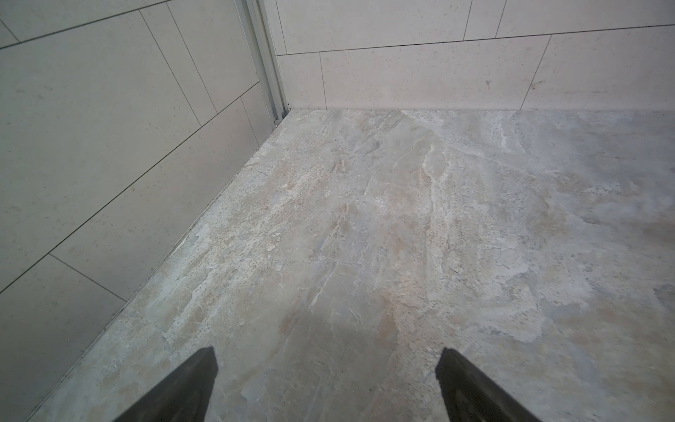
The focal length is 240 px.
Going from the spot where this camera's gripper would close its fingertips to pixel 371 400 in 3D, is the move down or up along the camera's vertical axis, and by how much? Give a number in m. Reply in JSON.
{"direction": "down", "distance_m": 0.051}

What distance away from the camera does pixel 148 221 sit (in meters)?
0.272

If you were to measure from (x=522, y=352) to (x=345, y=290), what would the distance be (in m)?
0.118

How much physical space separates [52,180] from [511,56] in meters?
0.502

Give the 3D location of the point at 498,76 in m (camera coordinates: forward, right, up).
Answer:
(0.315, 0.227, 0.179)

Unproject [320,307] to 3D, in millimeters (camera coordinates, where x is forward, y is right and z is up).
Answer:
(184, -7, -63)

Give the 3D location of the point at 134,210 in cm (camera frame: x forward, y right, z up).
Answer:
(25.8, -21.2, 1.0)

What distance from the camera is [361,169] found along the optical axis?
284 millimetres

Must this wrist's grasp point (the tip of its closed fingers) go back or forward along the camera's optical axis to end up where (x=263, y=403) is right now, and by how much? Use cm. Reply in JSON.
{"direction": "forward", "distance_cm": 5.5}

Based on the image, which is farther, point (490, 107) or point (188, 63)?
point (490, 107)

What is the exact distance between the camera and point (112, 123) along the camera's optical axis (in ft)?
0.751

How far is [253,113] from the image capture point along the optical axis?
1.320 feet

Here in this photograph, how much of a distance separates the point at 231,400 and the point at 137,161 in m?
0.242

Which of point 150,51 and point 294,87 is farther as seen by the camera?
point 294,87

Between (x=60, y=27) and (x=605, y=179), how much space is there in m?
0.485

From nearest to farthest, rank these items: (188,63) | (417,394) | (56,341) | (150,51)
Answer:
(417,394) → (56,341) → (150,51) → (188,63)

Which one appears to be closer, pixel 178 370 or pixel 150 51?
pixel 178 370

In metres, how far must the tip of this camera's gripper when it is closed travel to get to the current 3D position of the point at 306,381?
0.077

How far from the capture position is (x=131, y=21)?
0.763 ft

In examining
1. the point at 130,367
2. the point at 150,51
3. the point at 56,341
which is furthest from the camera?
the point at 150,51

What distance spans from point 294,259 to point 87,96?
0.229 m

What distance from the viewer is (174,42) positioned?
0.273m

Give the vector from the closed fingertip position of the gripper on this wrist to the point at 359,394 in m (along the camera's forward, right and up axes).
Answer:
(0.051, 0.020, -0.049)

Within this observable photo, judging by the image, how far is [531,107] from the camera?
1.047ft

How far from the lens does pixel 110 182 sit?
23.4 cm

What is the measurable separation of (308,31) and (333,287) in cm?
36.1

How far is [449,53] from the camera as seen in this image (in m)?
0.317
